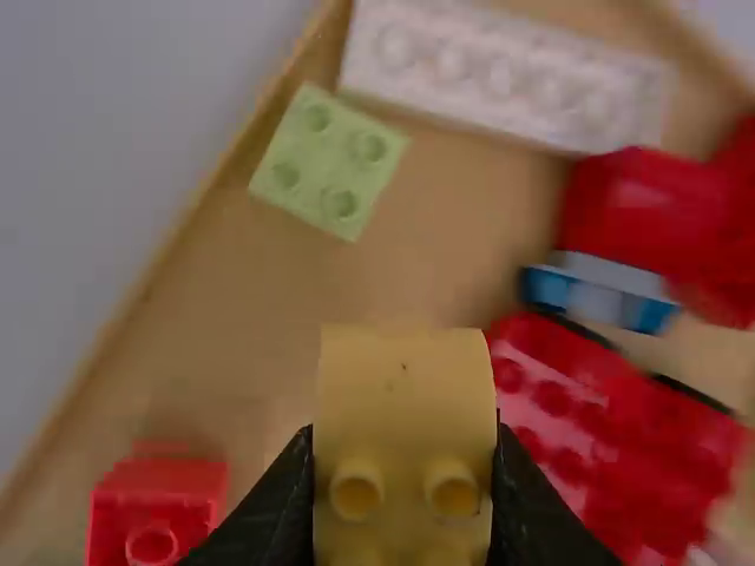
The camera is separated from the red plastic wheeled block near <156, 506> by 5 inches.
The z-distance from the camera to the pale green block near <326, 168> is 5 inches.
